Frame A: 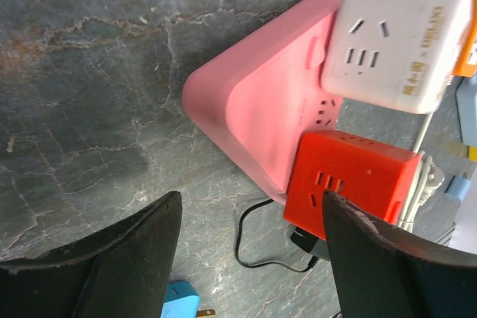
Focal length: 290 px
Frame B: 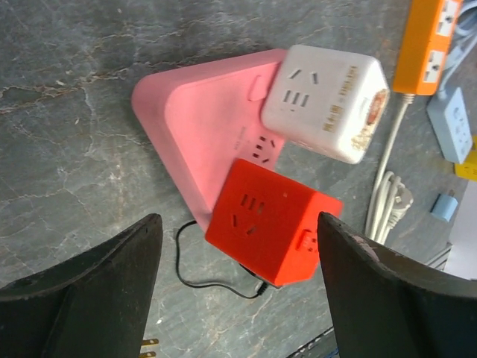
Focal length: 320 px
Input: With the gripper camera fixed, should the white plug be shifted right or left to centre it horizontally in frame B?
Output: Left.
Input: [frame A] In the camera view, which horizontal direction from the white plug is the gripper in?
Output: Left.
